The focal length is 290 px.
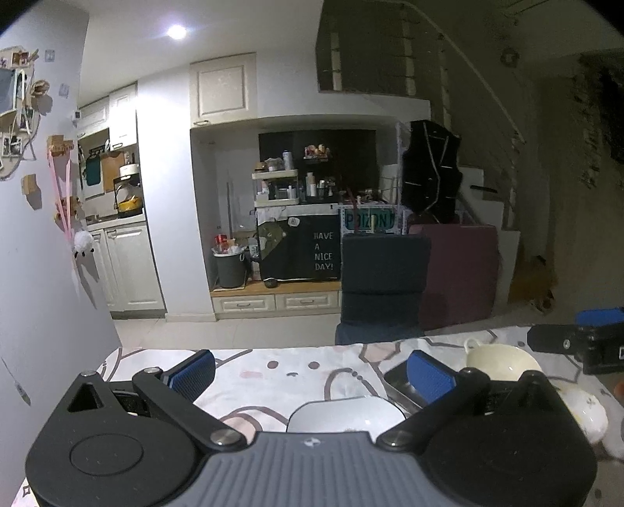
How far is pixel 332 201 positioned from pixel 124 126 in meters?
1.727

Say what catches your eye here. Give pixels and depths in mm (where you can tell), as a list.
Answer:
- white wall (39, 273)
- steel tray (396, 380): 512 mm
- white square plate (343, 415): 449 mm
- cream handled bowl (503, 361): 500 mm

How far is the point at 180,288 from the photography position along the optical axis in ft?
7.081

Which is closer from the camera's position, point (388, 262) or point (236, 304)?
point (388, 262)

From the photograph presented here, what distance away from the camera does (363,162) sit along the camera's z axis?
7.268 ft

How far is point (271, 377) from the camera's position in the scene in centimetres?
56.9

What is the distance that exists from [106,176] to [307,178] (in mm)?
1981

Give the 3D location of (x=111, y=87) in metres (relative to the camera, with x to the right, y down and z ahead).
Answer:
(-1.520, -1.505, 1.436)

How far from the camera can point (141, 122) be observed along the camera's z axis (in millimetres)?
1610

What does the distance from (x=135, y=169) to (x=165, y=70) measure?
808 mm

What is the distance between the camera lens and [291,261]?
2.203 m

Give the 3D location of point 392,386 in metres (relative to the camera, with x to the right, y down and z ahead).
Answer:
(0.141, 0.175, 0.469)

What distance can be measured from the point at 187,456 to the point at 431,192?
211.9 cm

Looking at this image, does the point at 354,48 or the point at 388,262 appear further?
the point at 354,48

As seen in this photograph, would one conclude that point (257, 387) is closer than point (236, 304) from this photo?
Yes

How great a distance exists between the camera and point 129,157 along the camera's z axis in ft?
6.726

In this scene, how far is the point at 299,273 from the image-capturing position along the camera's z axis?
223.6 cm
